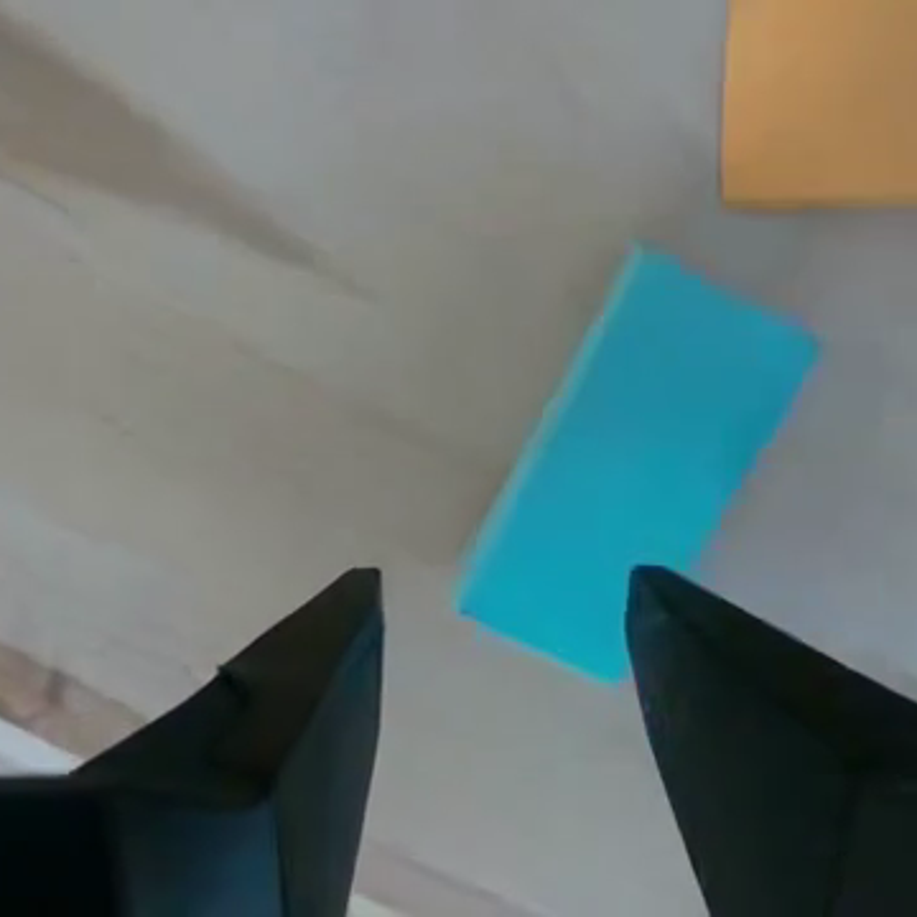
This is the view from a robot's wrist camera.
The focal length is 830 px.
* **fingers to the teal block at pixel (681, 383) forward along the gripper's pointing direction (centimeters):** 1.8
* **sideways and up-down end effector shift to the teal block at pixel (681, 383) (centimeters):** 2.4 to the right / 2.6 up
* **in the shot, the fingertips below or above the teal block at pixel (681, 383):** below
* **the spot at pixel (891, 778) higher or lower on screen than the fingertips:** lower
